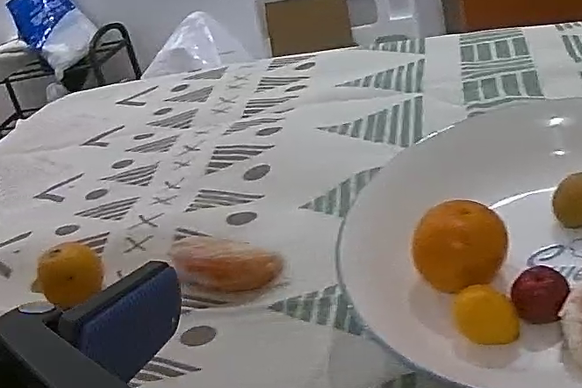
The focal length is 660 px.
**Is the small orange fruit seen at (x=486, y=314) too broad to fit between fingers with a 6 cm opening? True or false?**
False

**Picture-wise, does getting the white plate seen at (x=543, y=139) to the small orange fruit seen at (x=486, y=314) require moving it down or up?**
Down

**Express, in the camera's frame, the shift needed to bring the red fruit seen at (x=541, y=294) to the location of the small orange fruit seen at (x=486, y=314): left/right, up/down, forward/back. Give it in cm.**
Left: 2.3 cm, down: 0.7 cm and back: 0.3 cm

